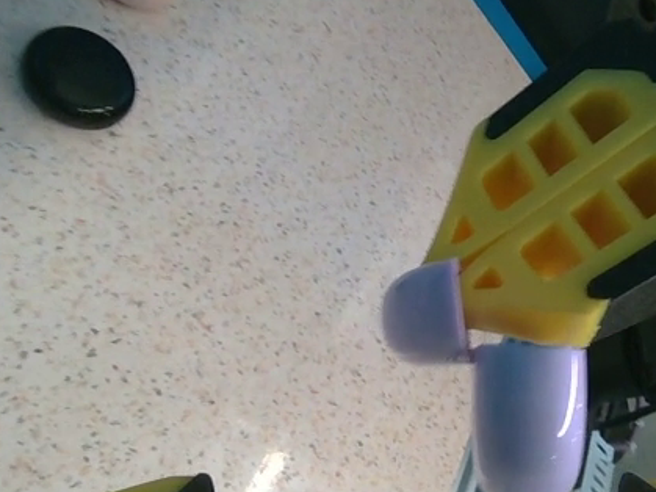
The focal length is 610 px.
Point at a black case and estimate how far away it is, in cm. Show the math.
Pixel: (79, 74)
Edge pixels: (44, 110), (110, 44)
Span in the image = √((110 − 44)² + (110 − 44)²) = 93 px
True span ≈ 4.6 cm
Distance from the camera = focal length × true span / span in the image = 610 × 4.6 / 93 = 30.2 cm
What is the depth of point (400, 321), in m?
0.12
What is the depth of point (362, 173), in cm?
41.8
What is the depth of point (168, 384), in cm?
29.0
